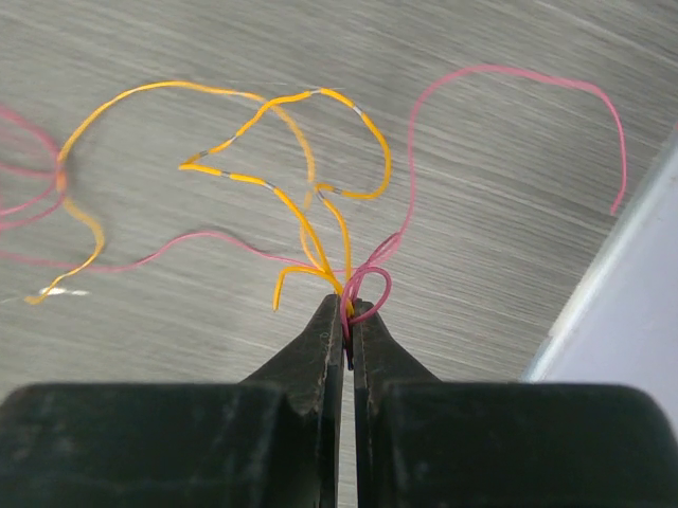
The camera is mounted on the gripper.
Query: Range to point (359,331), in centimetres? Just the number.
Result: 11.0
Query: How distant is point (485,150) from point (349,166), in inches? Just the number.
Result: 2.9
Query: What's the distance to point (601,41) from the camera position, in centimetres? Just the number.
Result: 21.8
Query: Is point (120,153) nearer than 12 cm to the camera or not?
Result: No.
